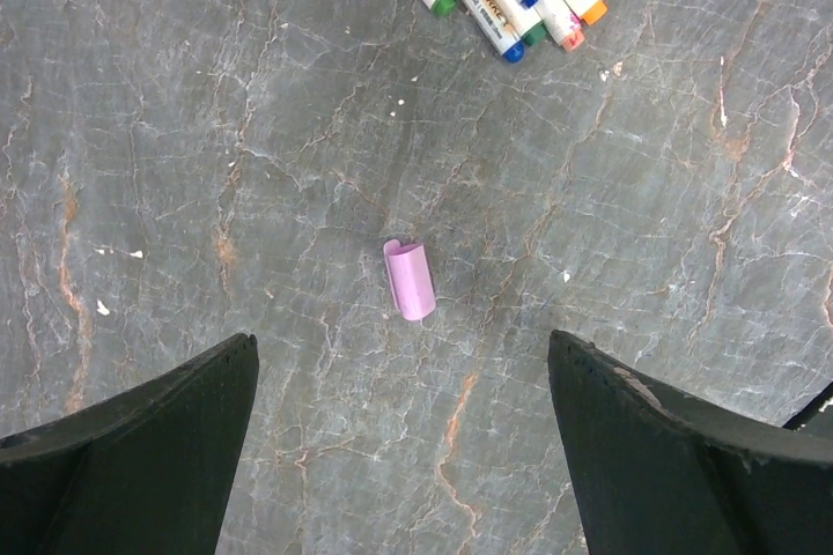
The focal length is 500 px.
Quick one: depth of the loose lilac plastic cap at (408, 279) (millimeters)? 270 mm
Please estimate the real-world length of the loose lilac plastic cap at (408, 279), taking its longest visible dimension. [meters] 0.042 m
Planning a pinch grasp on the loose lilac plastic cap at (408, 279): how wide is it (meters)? 0.024 m
